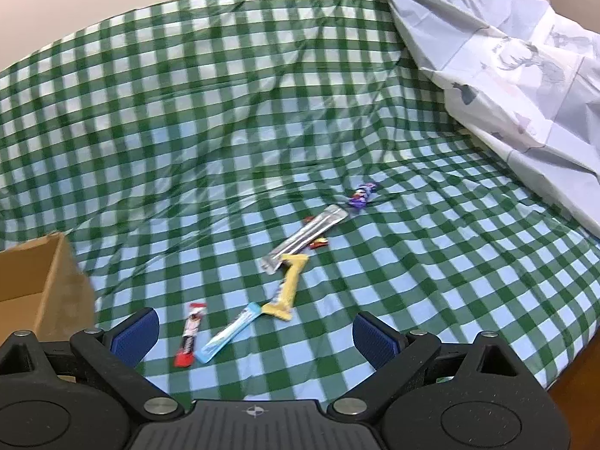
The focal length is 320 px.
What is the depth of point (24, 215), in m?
0.615
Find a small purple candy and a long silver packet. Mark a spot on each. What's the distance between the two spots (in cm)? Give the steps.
Small purple candy: pixel (362, 197), depth ≈ 55.6 cm
Long silver packet: pixel (304, 235), depth ≈ 50.6 cm
Offset across the image ≈ 13.5 cm
Depth offset = 55.6 − 50.6 = 5.0 cm
Distance = √(offset across the image² + depth offset²) = √(13.5² + 5.0²) = 14.4 cm
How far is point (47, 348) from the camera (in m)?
0.080
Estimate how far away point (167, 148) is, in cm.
63.0
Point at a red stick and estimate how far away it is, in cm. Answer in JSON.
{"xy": [191, 334], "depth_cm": 40.5}
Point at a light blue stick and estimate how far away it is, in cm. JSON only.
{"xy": [231, 332], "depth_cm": 40.1}
